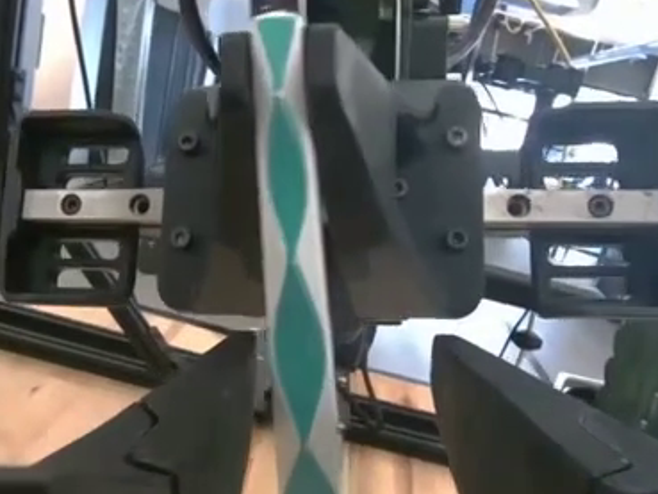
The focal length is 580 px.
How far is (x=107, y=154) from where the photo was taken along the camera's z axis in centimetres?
18.3

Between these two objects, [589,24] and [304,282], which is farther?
[589,24]

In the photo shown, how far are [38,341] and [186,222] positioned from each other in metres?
0.55

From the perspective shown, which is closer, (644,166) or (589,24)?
(644,166)

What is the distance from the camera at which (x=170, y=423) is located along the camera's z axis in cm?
6.7

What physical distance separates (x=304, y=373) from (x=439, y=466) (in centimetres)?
57.2

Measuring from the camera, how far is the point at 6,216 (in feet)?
0.54

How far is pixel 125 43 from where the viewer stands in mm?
4814

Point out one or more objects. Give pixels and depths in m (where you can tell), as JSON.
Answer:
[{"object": "teal-and-white patterned handle", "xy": [293, 343], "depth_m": 0.093}, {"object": "knife", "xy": [334, 412]}]

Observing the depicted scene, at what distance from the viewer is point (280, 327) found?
0.09m

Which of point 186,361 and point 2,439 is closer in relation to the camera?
point 2,439

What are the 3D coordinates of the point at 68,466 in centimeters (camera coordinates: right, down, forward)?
(-2.6, 2.2, 5.7)

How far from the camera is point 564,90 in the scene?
120.8 cm

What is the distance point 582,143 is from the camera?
6.63 inches

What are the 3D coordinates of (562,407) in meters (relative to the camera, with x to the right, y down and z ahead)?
(0.030, 0.021, 0.075)

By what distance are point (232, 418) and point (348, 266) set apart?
49mm

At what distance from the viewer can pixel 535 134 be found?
167mm

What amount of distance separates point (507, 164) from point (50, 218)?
0.14m
